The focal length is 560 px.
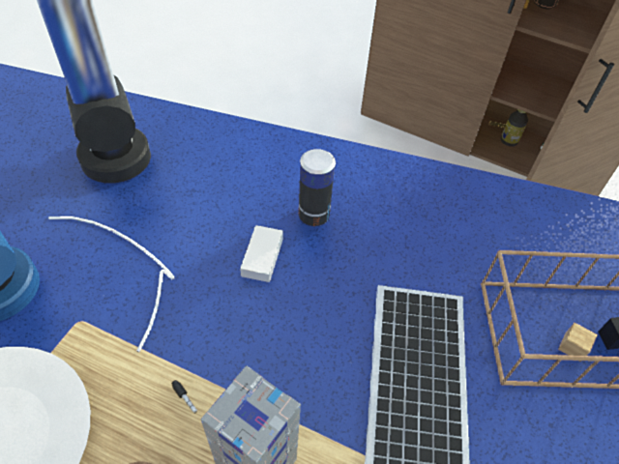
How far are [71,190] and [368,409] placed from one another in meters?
0.617

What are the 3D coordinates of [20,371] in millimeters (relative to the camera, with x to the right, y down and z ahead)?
(-383, 186, 749)

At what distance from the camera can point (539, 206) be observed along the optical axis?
0.981 metres

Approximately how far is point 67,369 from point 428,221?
1.966 ft

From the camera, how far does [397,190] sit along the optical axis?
991mm

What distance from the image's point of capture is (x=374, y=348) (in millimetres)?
784

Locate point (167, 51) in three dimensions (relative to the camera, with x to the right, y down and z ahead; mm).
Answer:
(-595, -760, 2355)

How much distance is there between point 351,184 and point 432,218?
15.7cm

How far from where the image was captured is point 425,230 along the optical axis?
0.937 m

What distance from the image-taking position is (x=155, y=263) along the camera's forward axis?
87.6 cm

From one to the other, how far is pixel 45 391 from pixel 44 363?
3.7cm

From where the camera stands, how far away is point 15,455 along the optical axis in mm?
689

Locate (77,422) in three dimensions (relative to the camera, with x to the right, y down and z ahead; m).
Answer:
(-0.291, 0.240, 0.707)

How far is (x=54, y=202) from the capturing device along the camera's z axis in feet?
3.097

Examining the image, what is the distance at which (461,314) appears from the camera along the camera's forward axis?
82.2cm

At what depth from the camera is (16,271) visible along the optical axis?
0.817 meters
